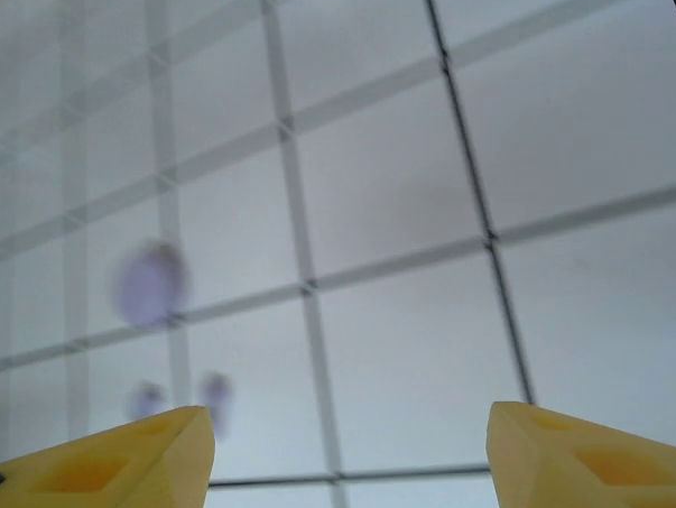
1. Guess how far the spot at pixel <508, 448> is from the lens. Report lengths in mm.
81 mm
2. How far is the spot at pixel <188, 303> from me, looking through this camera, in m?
0.284 m
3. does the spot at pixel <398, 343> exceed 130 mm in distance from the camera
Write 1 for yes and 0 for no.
1
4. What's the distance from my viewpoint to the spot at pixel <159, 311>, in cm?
28.9 cm
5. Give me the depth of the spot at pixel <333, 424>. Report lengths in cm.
22.8 cm
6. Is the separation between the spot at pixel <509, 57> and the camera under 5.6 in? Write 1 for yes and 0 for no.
0
